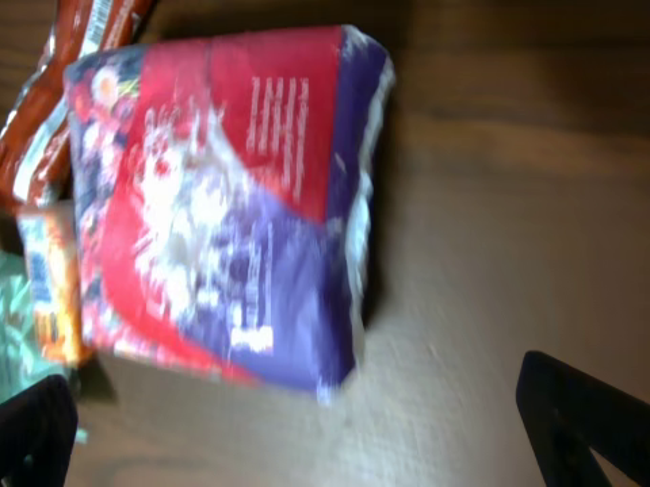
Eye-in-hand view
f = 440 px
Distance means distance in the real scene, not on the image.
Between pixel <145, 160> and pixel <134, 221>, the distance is 2.5 centimetres.
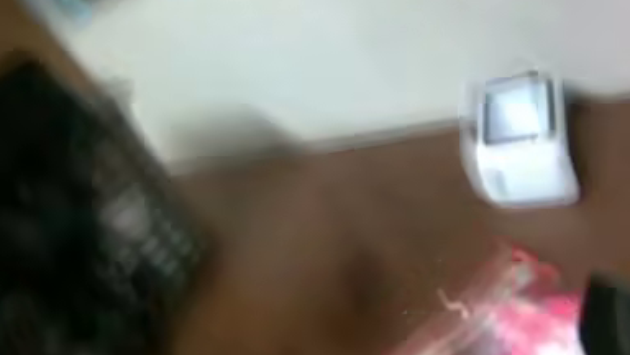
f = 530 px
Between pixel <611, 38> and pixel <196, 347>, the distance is 54.3 centimetres.
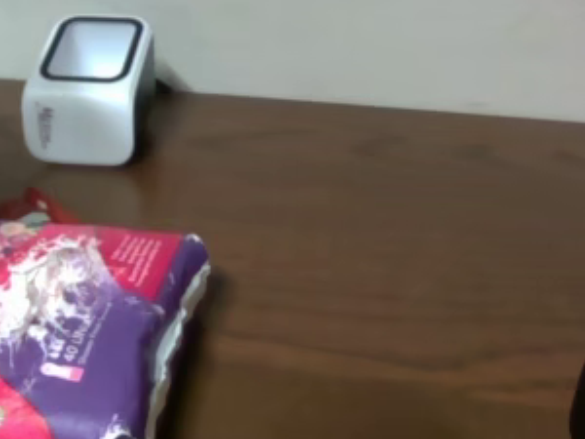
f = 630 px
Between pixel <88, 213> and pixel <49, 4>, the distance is 26.8 centimetres.
